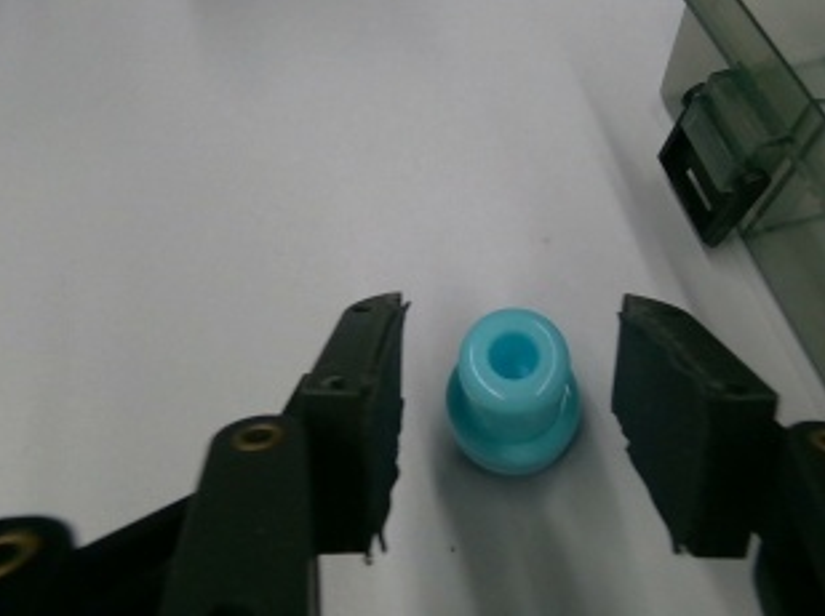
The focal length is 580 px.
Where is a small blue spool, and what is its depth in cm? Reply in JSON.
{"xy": [511, 390], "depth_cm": 8.8}
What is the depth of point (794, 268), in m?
0.119
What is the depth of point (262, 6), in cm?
18.8
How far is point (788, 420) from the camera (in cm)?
12.0
